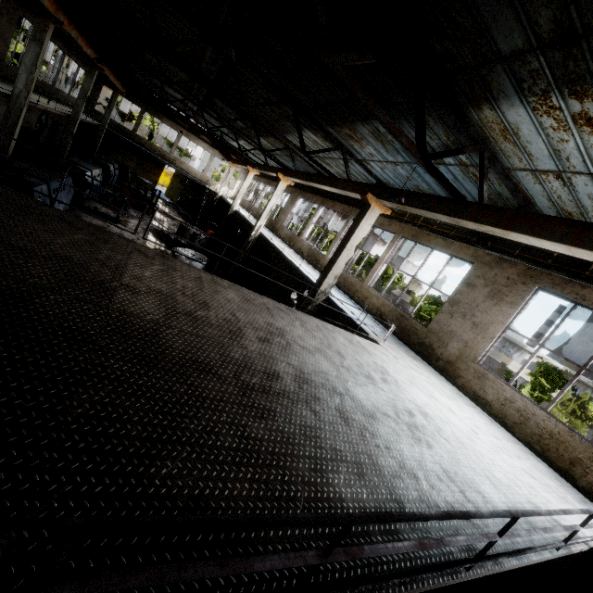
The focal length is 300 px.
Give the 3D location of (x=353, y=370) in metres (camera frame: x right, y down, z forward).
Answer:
(1.01, 1.30, 5.24)

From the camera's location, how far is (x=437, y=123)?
7.41 meters

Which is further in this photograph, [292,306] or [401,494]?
[292,306]

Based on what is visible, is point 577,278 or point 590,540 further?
point 577,278

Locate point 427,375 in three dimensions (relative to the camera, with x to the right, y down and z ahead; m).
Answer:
(3.60, 2.18, 8.14)

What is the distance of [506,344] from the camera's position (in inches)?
1863

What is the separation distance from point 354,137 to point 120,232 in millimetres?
14264

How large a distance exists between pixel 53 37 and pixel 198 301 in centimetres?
2765

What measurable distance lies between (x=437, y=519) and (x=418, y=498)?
59.6 inches

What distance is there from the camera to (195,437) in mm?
2115

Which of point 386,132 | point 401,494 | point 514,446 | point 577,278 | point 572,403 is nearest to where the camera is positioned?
point 401,494

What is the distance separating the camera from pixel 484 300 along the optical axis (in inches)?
355

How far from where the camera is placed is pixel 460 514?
1817 mm

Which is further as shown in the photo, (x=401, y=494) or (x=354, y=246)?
(x=354, y=246)

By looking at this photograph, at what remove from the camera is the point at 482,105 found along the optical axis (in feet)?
19.6

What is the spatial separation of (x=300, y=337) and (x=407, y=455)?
7.91 feet

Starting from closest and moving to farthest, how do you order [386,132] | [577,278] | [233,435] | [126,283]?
[233,435] → [126,283] → [577,278] → [386,132]

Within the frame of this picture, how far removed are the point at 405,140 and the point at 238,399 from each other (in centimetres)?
614

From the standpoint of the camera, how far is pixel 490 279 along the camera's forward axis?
9094 mm

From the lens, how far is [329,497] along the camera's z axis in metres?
2.30

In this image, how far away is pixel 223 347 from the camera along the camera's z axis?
3467 millimetres

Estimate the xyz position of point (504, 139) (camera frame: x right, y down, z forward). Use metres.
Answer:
(4.57, -3.45, 6.51)

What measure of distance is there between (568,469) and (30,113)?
110ft
